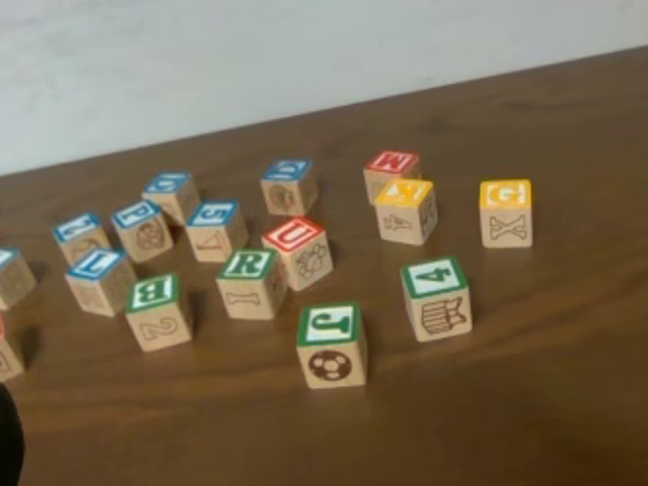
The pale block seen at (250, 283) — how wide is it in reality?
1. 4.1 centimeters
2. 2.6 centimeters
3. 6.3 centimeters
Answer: 1. 4.1 centimeters
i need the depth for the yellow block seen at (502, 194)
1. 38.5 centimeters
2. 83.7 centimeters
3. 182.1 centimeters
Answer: 1. 38.5 centimeters
